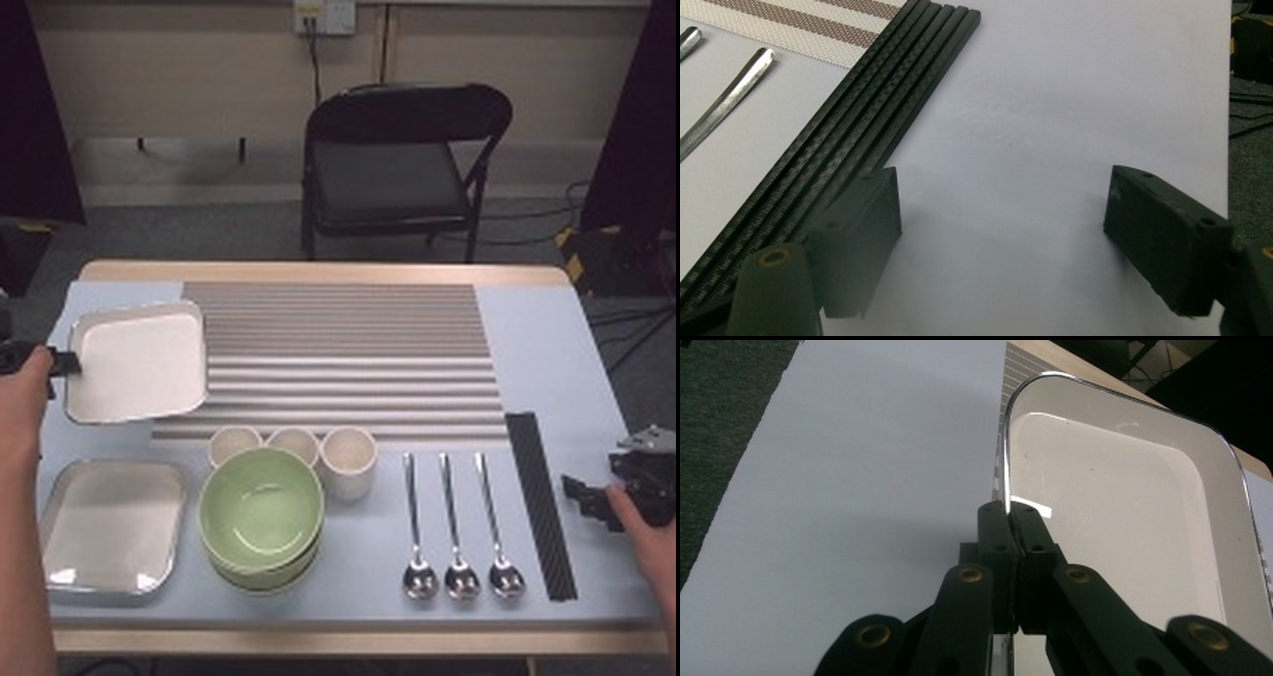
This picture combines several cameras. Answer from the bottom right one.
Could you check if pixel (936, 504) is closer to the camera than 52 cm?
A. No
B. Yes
B
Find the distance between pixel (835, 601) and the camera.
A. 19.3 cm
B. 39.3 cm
A
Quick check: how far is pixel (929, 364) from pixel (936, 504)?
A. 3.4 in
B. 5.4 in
B
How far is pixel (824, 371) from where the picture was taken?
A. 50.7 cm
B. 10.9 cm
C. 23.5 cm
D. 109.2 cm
C
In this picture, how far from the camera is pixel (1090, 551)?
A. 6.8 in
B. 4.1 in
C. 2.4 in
A
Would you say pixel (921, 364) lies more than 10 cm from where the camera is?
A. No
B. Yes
B
